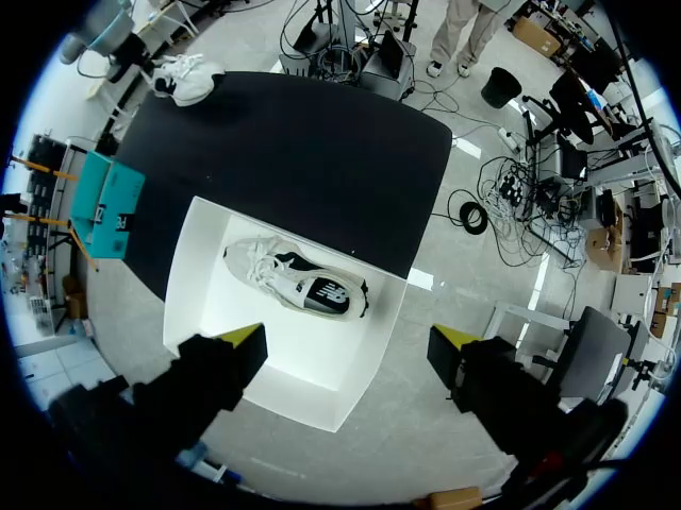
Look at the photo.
Measured from the camera, the shoebox @ (320, 367) is 17.4 inches away.
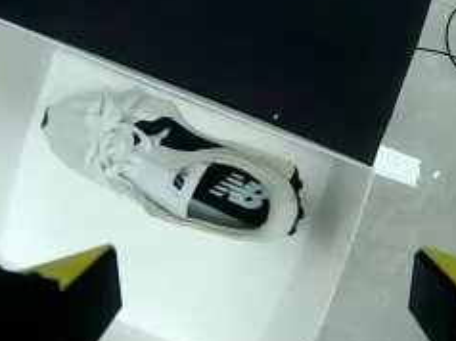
Measured from the camera, the shoe @ (127, 140) is 14.7 inches away.
